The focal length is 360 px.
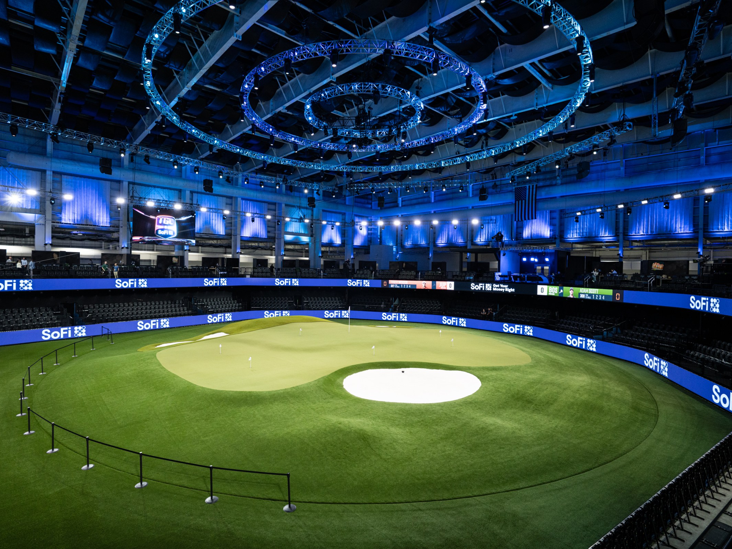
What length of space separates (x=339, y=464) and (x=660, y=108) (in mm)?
28635

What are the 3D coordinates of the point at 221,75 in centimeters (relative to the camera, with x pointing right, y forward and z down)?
(-902, 2197, -1236)

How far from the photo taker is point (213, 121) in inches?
1220

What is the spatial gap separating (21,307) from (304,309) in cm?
2669

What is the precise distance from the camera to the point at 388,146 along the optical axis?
27.4 meters

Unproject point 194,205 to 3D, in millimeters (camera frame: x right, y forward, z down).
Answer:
(-17966, 36776, -7168)

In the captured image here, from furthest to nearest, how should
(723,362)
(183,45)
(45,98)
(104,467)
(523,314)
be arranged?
(523,314) > (45,98) > (183,45) > (723,362) > (104,467)

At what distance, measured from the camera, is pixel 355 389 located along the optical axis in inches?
706

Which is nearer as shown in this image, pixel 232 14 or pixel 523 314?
pixel 232 14

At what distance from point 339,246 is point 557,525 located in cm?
5115

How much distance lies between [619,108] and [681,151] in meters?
14.2

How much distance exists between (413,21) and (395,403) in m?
17.6

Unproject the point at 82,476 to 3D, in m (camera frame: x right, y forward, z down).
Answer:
(-7.91, 9.70, 5.64)

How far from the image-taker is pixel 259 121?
2219 centimetres

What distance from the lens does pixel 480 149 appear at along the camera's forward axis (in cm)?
3206

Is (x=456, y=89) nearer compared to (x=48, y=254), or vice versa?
(x=456, y=89)

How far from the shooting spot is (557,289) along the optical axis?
1263 inches

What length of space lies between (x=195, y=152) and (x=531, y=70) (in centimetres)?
3398

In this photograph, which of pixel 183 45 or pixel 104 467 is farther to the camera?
pixel 183 45

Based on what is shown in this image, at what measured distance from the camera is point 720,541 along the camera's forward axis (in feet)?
22.7

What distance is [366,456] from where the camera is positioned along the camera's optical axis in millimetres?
11439

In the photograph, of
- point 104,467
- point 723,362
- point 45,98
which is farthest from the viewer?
point 45,98

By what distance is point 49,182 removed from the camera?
107 ft
